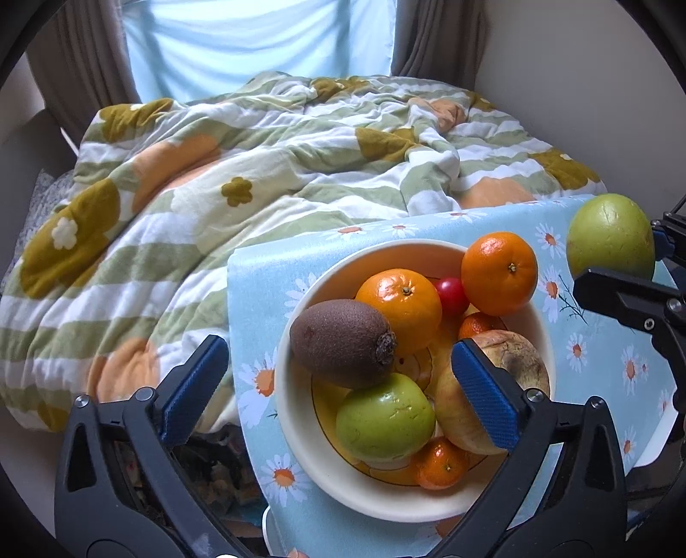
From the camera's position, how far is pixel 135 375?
1.051ft

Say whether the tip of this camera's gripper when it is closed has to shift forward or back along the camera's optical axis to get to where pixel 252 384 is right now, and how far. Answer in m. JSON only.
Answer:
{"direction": "forward", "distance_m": 0.039}

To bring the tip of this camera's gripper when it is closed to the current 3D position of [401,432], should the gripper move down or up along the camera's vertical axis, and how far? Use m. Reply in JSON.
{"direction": "down", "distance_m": 0.051}

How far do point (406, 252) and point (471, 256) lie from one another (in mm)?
53

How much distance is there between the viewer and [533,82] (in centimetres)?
71.9

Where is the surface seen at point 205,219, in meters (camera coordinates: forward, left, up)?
(0.458, 0.262, 0.084)

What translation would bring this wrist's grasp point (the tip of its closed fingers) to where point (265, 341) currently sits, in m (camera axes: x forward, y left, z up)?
(0.059, 0.058, -0.025)

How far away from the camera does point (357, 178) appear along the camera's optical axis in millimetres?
571

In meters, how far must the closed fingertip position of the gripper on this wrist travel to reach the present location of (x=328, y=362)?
0.017

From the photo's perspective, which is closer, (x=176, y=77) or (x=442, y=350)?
(x=442, y=350)

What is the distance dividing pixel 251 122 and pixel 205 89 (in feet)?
2.261

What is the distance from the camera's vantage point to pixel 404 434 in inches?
4.38

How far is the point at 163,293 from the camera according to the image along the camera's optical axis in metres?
0.405

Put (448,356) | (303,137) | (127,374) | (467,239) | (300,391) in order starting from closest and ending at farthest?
1. (300,391)
2. (448,356)
3. (467,239)
4. (127,374)
5. (303,137)

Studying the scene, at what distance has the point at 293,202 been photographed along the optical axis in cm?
51.7

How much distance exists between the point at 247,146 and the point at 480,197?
581 mm

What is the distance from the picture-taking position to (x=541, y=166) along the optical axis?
1.879 ft

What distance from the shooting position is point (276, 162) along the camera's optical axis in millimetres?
528

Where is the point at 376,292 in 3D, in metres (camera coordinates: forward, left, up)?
(0.157, -0.021, -0.017)

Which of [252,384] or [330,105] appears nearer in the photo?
[252,384]

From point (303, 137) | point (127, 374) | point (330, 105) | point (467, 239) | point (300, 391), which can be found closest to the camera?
point (300, 391)

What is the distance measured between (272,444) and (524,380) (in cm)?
16.2

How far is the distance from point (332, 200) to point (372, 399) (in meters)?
0.430

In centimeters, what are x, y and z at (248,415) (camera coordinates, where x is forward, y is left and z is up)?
(15.5, 6.5, -10.7)

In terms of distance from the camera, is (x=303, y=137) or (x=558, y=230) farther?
(x=303, y=137)

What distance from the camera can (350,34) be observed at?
3.173 feet

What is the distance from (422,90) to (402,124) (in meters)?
0.415
